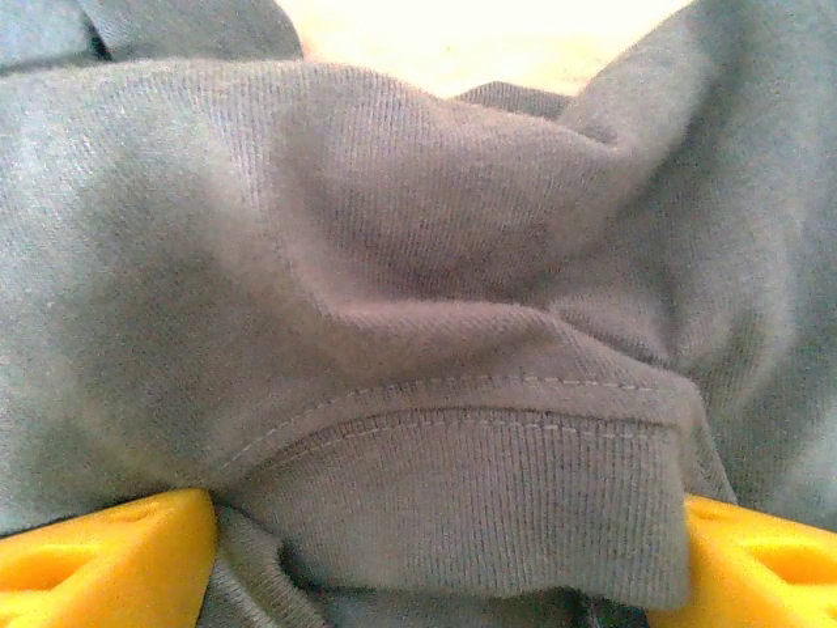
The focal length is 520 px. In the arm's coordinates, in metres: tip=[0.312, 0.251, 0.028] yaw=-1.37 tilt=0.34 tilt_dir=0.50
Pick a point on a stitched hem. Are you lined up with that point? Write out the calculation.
Stitched hem: at (496, 399)
Going straight down, the gripper lands at: (422, 514)
Error right in the image ~ 0.012 m
Error up in the image ~ 0.026 m
Image right, in the arm's axes = (cos(yaw), sin(yaw)) = (cos(-1.37), sin(-1.37)) = (0.199, -0.980)
Image up, in the arm's axes = (-sin(yaw), cos(yaw)) = (0.980, 0.199)
Move = error right * image right + error up * image up = 0.012 * (0.199, -0.980) + 0.026 * (0.980, 0.199) = (0.028, -0.007) m
Target = tip + move = (0.312, 0.251) + (0.028, -0.007) = (0.340, 0.244) m
Distance to move = sqrt(0.028**2 + (-0.007)**2) = 0.029 m
Lined up (within 0.02 m)? 0.029 >= 0.02, so no
